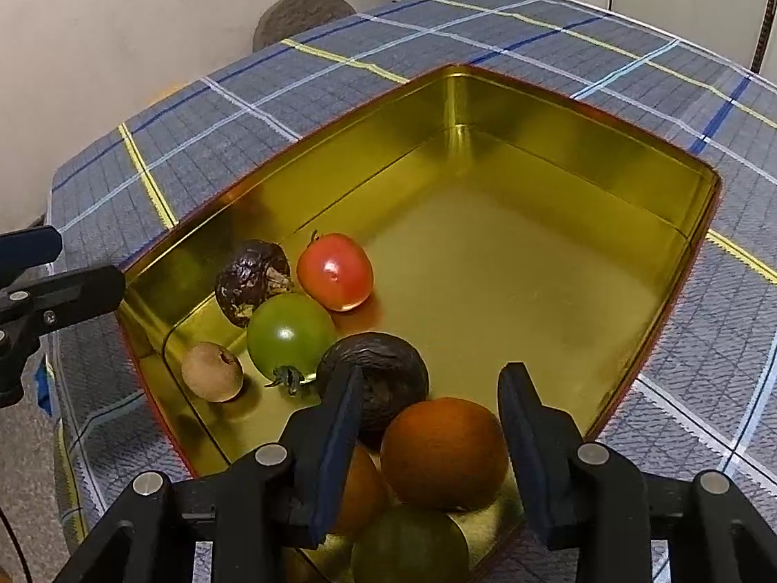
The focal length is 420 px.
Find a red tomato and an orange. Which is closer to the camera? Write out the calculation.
Red tomato: pixel (333, 267), depth ≈ 17.3 cm
Orange: pixel (443, 451), depth ≈ 10.7 cm
Comparison: 10.7 < 17.3
Closer: orange
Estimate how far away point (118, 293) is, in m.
0.128
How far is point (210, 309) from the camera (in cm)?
19.3
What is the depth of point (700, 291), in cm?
18.1
